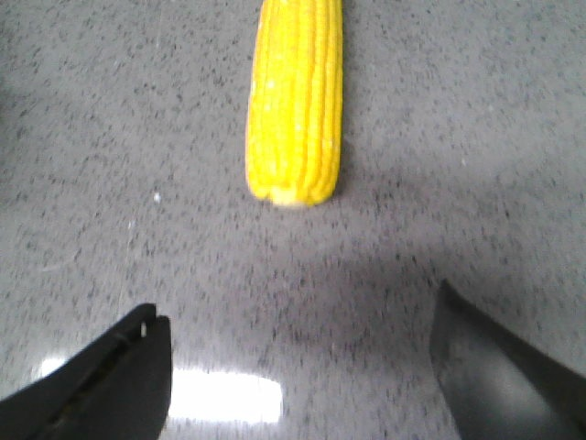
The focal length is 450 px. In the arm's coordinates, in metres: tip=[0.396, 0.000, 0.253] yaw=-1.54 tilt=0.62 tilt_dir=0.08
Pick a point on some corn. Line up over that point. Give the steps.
Corn: pixel (294, 127)
Spot straight below the gripper: (310, 332)
Error right in the image ≈ -0.005 m
Error up in the image ≈ 0.100 m
Image right, in the arm's axes = (cos(yaw), sin(yaw)) = (cos(-1.54), sin(-1.54)) = (0.031, -1.000)
Image up, in the arm's axes = (-sin(yaw), cos(yaw)) = (1.000, 0.031)
Move = error right × image right + error up × image up = -0.005 × (0.031, -1.000) + 0.100 × (1.000, 0.031) = (0.100, 0.008) m
Target = tip + move = (0.396, 0.000) + (0.100, 0.008) = (0.496, 0.008) m
Distance to move = √(0.100² + 0.008²) = 0.100 m
Lined up before moving (within 0.02 m)? 0.100 ≥ 0.02, so no
